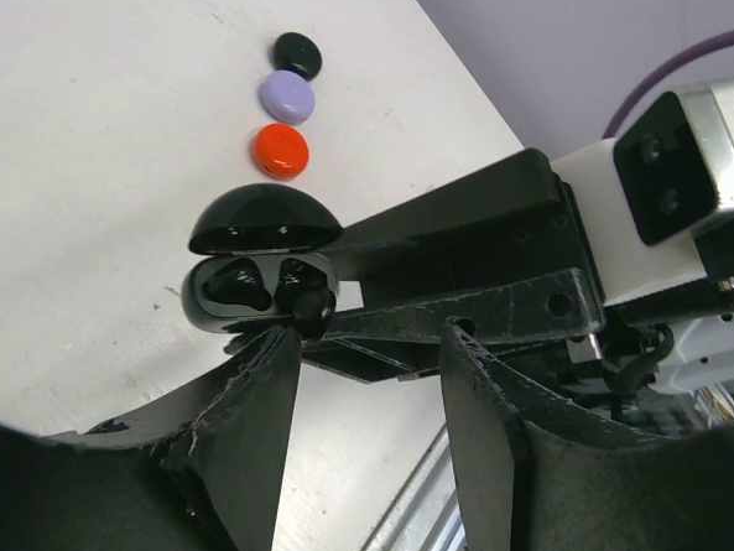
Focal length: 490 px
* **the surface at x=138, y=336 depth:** 322 millimeters.
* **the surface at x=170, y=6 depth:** 417 millimeters.
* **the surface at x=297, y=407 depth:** 367 millimeters.
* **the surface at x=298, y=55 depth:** 455 millimeters.
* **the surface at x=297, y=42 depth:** 458 millimeters.
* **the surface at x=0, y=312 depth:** 286 millimeters.
